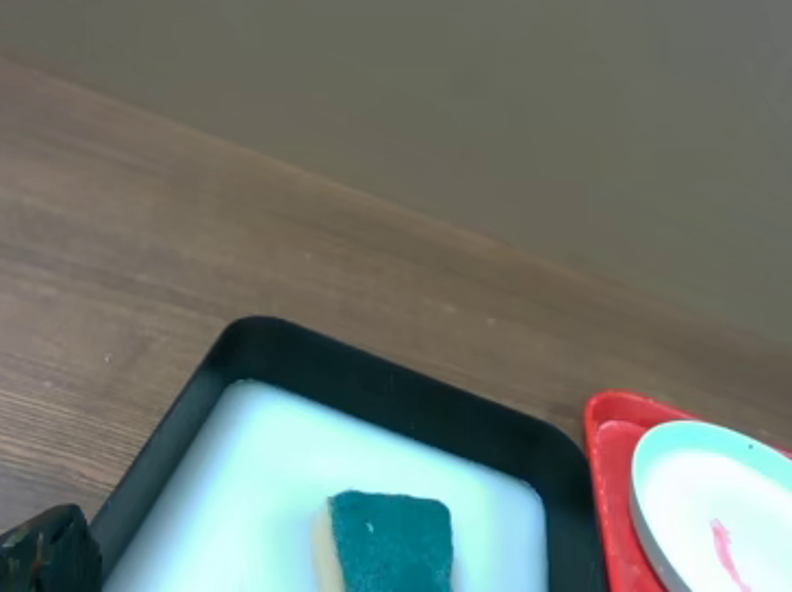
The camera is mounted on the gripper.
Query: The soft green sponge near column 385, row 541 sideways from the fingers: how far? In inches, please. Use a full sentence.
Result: The left-right offset of the soft green sponge near column 385, row 541 with respect to the end effector is 0.8in to the left.
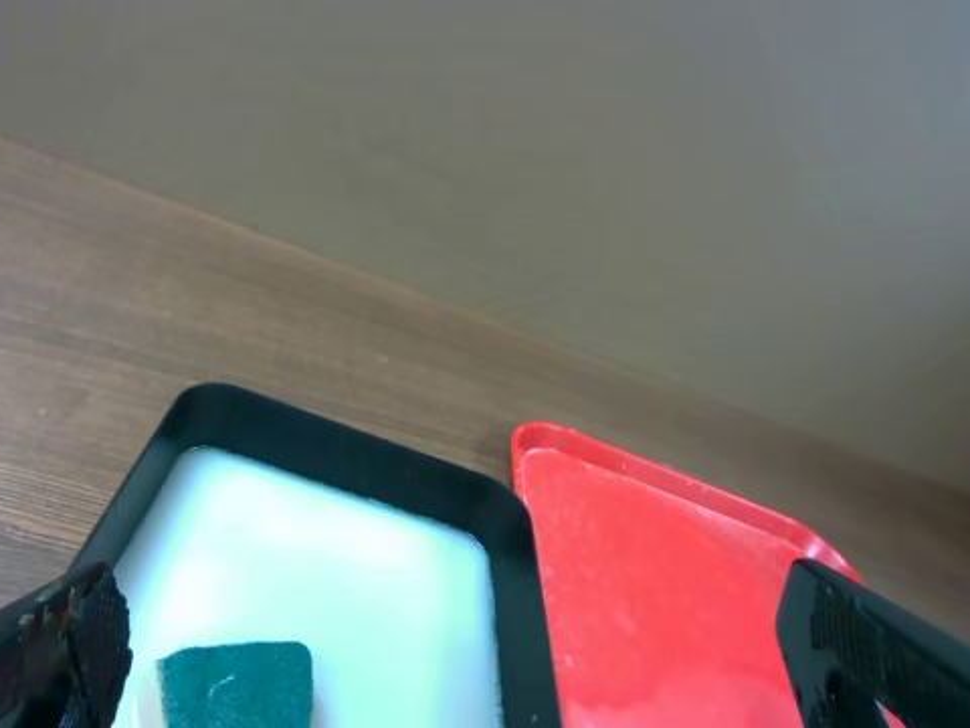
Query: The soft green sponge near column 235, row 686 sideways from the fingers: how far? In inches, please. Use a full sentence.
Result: The left-right offset of the soft green sponge near column 235, row 686 with respect to the end effector is 2.8in to the left.
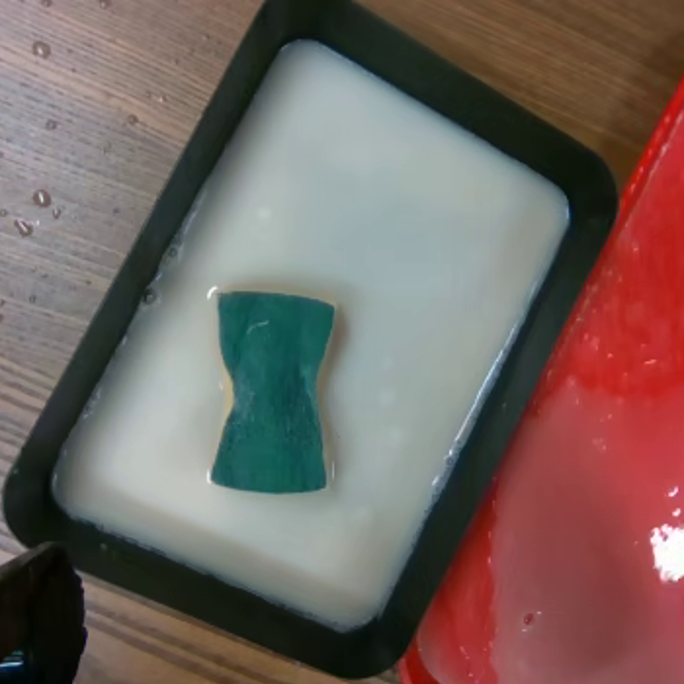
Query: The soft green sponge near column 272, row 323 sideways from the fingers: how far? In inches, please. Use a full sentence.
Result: The left-right offset of the soft green sponge near column 272, row 323 with respect to the end effector is 2.2in to the left.
